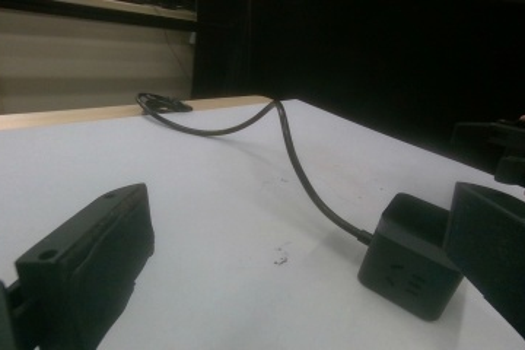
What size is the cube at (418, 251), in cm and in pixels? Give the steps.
True size ≈ 7.8 cm
Edge pixels: (390, 301), (443, 209)
Apparent size = sqrt((443 - 390)^2 + (301 - 209)^2) = 106 px
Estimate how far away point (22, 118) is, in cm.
40.9
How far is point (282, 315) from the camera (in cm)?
19.7
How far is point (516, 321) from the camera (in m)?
0.069
